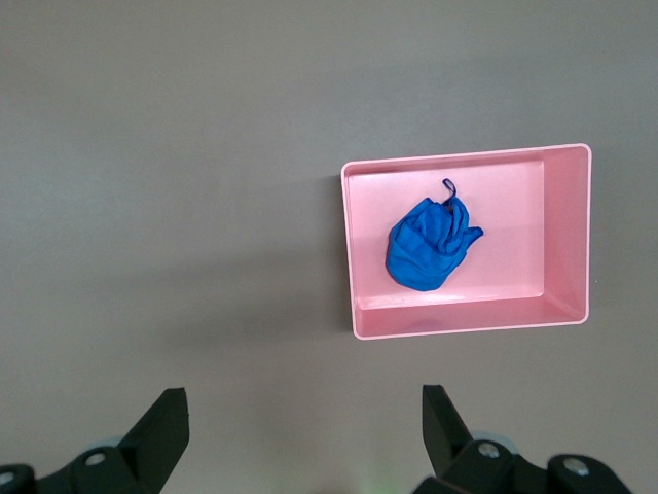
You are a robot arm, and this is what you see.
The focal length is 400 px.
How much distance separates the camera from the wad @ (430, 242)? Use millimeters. Maybe 604 millimeters.
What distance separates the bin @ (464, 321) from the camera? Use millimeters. It's about 574 millimeters away.
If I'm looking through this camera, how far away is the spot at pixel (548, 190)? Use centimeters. 59.8 centimeters from the camera.
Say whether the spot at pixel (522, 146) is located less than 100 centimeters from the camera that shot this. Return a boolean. True
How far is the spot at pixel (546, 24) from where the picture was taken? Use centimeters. Somewhere near 57.5 centimeters.
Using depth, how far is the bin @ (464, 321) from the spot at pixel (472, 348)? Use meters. Approximately 0.106 meters.
